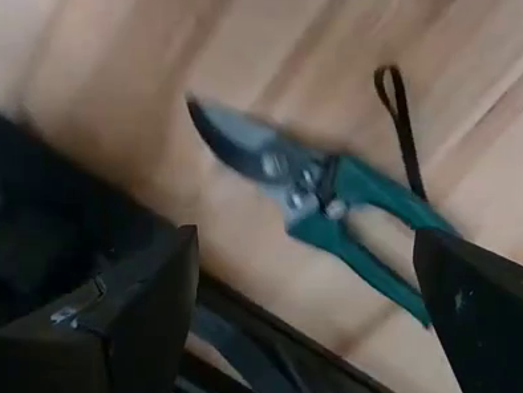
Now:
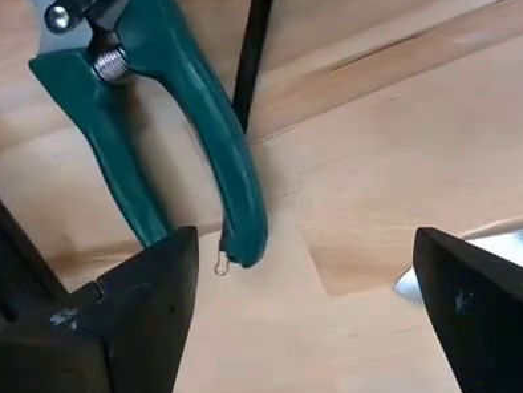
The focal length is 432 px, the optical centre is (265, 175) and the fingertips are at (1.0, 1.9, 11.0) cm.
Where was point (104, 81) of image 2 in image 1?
[335, 220]
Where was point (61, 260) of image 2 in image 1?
[345, 347]
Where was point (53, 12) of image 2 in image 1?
[291, 199]
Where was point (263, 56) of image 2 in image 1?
[418, 156]
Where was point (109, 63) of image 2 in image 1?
[336, 209]
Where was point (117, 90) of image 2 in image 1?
[341, 221]
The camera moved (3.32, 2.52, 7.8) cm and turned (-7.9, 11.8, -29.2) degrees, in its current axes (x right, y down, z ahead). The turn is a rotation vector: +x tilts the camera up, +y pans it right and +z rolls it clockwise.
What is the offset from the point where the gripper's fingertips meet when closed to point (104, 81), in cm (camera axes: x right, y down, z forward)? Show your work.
In image 1: (335, 220)
Lens distortion: small
With the camera's turn undone = (335, 220) rotated by (7.9, -11.8, 29.2) degrees = (233, 168)
Disparity in x = 233 - 104 = 129 px
Pixels from centre = 233 - 265 = -32 px
Depth = (focal length * move right - pixels from centre * move ahead) / disparity = (432 * 3.32 - (-32) * 7.8) / 129 = (1434.24 - (-249.6)) / 129 = 1683.84 / 129 = 13.1 cm
Right of the camera = (x - centre x) * depth / focal length = (104 - 265) * 13.1 / 432 = -4.9 cm
Down from the camera = (y - centre y) * depth / focal length = (81 - 175) * 13.1 / 432 = -2.9 cm
Offset = (right, down, depth) - fingertips = (-4.9, -2.9, 13.1) - (1.0, 1.9, 11.0) = (-5.9, -4.8, 2.1) cm
Is that point where the fingertips would close? no
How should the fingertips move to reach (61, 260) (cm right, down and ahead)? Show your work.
In image 1: (345, 347)
Lens distortion: small
With the camera's turn undone = (345, 347) rotated by (7.9, -11.8, 29.2) degrees = (182, 278)
Disparity in x = 182 - 61 = 121 px
Pixels from centre = 182 - 265 = -83 px
Depth = (focal length * move right - pixels from centre * move ahead) / disparity = (432 * 3.32 - (-83) * 7.8) / 121 = (1434.24 - (-647.4)) / 121 = 2081.64 / 121 = 17.2 cm
Right of the camera = (x - centre x) * depth / focal length = (61 - 265) * 17.2 / 432 = -8.1 cm
Down from the camera = (y - centre y) * depth / focal length = (260 - 175) * 17.2 / 432 = 3.4 cm
Offset = (right, down, depth) - fingertips = (-8.1, 3.4, 17.2) - (1.0, 1.9, 11.0) = (-9.1, 1.5, 6.2) cm
Is that point where the fingertips would close? no
